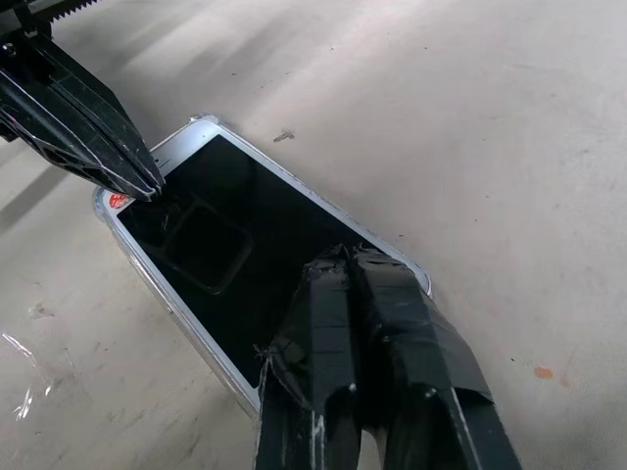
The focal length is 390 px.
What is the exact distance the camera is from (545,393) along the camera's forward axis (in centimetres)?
9.7

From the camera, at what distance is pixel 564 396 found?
9.6cm

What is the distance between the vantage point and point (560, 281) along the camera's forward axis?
0.109 m

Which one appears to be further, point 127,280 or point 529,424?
point 127,280

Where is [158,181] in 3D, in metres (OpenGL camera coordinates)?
(-0.051, 0.018, -0.131)

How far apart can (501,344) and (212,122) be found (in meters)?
0.129

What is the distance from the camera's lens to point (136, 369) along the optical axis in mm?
116

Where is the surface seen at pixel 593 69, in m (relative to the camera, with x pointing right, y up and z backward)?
(0.108, 0.063, -0.144)

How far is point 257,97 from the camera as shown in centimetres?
16.7

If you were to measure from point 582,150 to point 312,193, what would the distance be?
3.64 inches

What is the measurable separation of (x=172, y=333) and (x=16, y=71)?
96 millimetres

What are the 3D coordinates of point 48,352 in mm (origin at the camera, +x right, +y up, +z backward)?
(-84, -38, -124)

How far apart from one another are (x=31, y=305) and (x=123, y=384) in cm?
5.0

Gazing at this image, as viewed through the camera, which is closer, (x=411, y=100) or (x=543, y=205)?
(x=543, y=205)

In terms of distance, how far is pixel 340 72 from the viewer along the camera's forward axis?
166 mm

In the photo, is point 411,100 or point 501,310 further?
point 411,100

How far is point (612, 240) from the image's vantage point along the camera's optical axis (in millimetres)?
113

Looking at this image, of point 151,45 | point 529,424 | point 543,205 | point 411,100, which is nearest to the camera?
point 529,424

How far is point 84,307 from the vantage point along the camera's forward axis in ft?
0.422

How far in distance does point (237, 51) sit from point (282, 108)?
49 mm

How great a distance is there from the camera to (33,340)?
12.6cm

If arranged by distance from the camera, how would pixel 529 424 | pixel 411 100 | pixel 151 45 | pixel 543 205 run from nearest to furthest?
1. pixel 529 424
2. pixel 543 205
3. pixel 411 100
4. pixel 151 45

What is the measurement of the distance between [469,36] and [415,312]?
148 mm
